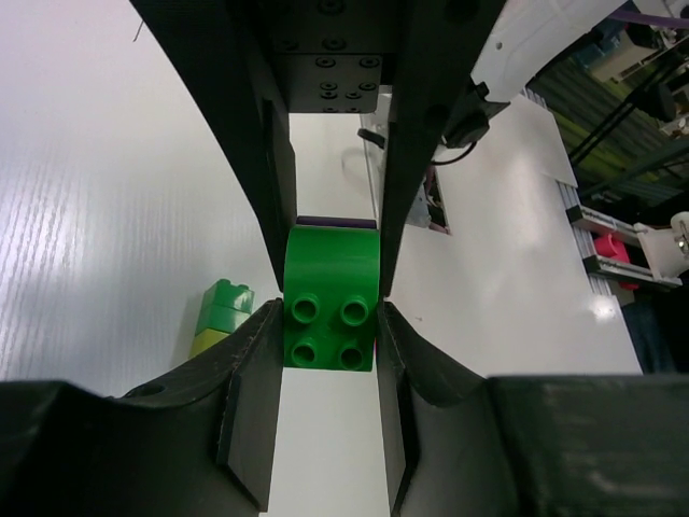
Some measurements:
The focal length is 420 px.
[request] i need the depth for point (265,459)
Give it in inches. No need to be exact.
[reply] 4 in
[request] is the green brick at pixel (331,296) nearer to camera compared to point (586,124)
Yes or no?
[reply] yes
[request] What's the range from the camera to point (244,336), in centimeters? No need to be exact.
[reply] 11 cm
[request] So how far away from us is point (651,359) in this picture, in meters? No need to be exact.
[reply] 0.87 m
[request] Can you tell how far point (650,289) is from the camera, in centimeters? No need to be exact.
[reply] 94 cm
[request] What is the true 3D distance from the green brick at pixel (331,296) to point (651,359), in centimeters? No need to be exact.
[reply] 99 cm
